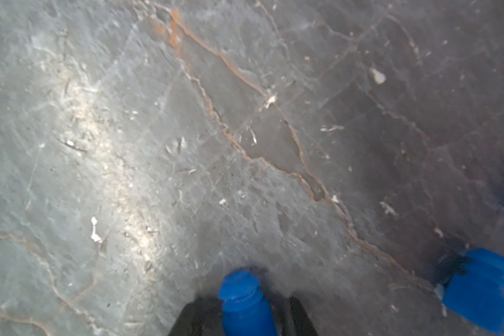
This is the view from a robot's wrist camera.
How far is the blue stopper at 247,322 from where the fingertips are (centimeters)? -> Something like 0.7 centimeters.
